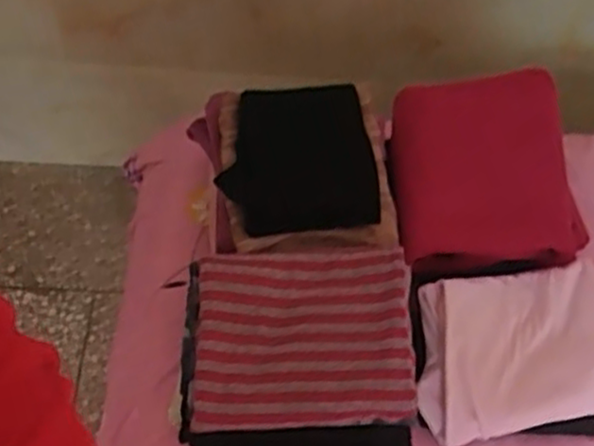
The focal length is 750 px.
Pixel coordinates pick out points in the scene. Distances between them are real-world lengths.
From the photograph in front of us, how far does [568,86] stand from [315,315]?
2.841ft

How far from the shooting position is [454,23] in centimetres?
122.5

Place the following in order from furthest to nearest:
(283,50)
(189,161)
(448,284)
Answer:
(283,50), (189,161), (448,284)

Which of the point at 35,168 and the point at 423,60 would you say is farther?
the point at 35,168

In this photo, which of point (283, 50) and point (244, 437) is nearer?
point (244, 437)

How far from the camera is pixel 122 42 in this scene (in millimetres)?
1278

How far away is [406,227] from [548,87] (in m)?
0.222

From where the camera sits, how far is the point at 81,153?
1492 millimetres

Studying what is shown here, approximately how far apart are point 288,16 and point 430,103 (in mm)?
429

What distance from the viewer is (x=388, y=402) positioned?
673mm

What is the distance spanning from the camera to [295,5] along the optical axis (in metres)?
1.170

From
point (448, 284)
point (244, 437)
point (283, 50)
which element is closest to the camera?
point (244, 437)

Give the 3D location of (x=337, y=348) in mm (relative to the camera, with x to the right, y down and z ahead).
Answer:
(38, 118, 701)

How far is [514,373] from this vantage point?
2.534ft

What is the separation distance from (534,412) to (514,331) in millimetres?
86

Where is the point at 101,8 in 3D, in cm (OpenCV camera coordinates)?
(-31.6, -34.5, 123.4)

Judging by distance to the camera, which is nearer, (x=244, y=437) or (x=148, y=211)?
(x=244, y=437)

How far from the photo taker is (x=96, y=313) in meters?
1.399

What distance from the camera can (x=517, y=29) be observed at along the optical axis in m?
1.249

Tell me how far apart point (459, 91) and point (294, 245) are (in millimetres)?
260

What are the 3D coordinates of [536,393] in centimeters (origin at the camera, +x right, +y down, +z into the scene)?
(24.6, 17.5, 76.4)

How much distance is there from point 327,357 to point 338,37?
68.4 centimetres

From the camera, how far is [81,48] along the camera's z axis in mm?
1291
